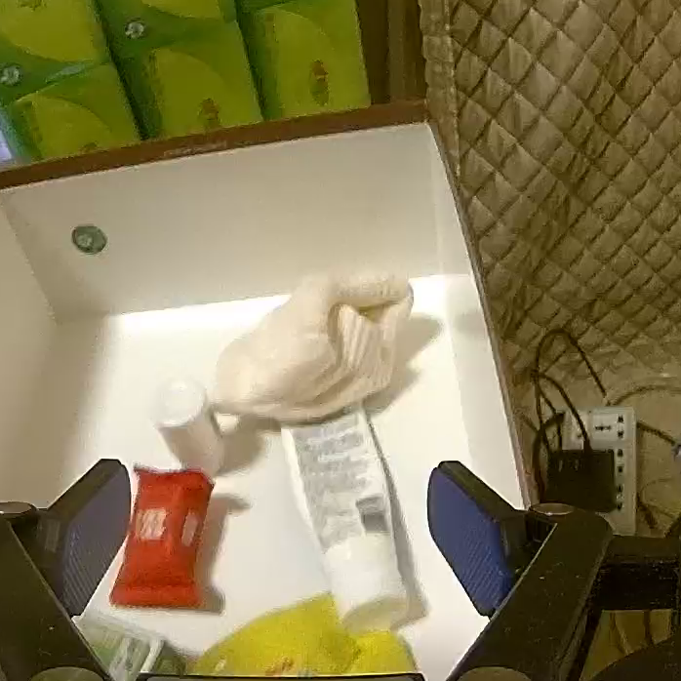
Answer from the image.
Q: If the white tube @ x=338, y=468 and the red packet @ x=170, y=500 traded places, would the red packet @ x=170, y=500 end up to the left or right of the white tube @ x=338, y=468?
A: Right
Q: Between the red packet @ x=170, y=500 and the white tube @ x=338, y=468, which would max() with key set to pixel x return, the white tube @ x=338, y=468 or the red packet @ x=170, y=500?
A: The white tube
